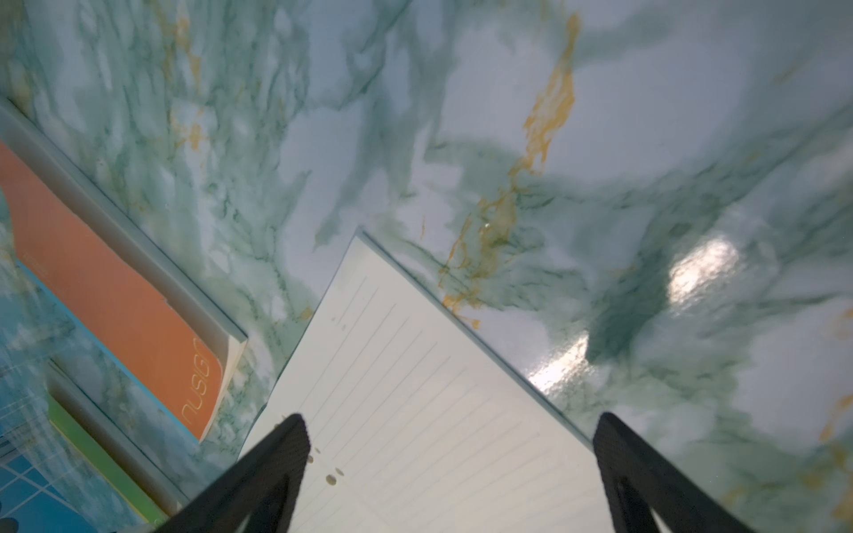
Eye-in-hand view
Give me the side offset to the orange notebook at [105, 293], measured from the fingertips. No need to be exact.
Left 24 centimeters
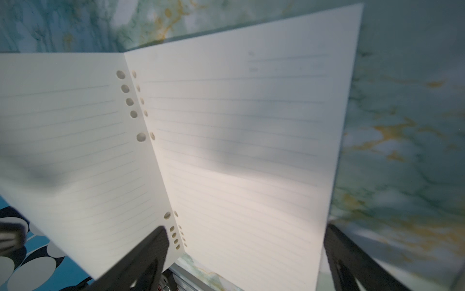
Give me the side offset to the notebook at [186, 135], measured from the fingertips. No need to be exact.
Left 4 centimeters
